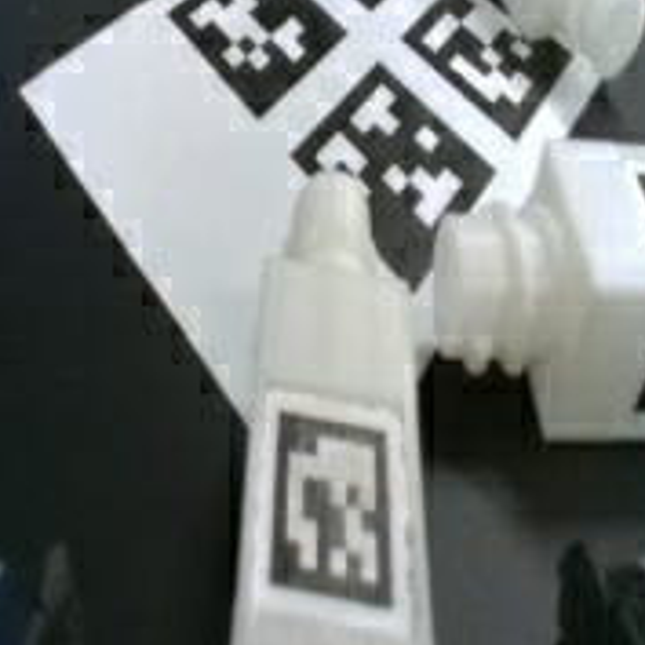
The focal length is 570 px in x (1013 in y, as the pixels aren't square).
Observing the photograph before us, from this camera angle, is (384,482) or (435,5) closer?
(384,482)

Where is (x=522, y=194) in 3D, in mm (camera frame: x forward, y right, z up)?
(187, 64, 23)

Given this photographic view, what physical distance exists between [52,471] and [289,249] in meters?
0.061

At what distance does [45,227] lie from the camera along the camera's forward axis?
161 millimetres

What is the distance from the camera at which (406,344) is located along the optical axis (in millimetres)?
114

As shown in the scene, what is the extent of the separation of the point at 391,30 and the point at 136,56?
9.5 cm

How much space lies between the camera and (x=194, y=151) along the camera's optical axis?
0.181 m

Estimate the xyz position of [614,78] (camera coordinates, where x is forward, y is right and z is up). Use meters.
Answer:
(0.222, 0.109, 0.052)

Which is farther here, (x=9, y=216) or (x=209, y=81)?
(x=209, y=81)

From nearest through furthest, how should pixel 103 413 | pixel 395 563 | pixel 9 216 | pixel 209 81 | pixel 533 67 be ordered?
1. pixel 395 563
2. pixel 103 413
3. pixel 9 216
4. pixel 209 81
5. pixel 533 67

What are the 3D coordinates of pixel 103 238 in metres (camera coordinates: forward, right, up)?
(0.161, -0.062, 0.013)

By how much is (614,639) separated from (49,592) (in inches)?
2.89

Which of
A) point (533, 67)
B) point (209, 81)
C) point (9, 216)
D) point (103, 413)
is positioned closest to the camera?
point (103, 413)

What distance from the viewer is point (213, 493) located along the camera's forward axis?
0.131 m

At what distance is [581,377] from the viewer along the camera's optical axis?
0.458ft

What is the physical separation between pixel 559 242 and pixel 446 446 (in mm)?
38

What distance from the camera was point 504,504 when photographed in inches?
5.47

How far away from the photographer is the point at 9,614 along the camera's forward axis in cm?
7.1

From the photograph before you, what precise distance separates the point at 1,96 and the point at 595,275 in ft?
0.578

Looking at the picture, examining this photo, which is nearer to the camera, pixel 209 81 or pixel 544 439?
pixel 544 439

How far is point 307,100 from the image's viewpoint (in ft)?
0.649

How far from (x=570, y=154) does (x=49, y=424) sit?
132 millimetres

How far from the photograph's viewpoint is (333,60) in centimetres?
20.9
